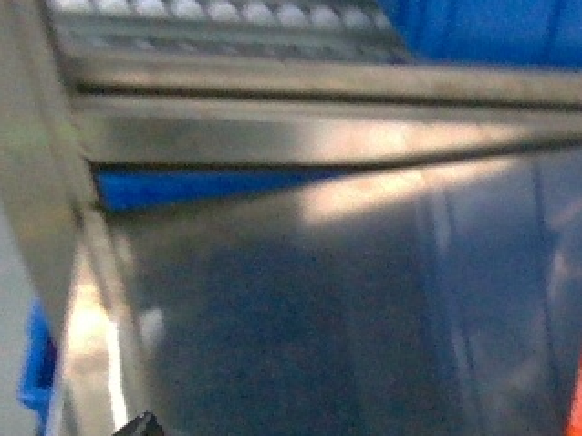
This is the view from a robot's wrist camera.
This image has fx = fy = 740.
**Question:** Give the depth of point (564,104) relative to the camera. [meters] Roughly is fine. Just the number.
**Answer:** 0.65

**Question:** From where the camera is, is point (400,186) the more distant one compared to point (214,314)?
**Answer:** yep

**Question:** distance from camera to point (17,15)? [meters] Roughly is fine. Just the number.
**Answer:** 0.51

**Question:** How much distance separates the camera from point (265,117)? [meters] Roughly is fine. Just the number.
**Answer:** 0.59

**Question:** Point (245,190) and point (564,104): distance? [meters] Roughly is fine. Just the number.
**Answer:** 0.30

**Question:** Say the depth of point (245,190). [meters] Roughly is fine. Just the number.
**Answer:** 0.62

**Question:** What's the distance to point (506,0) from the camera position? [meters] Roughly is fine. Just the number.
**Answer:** 0.65

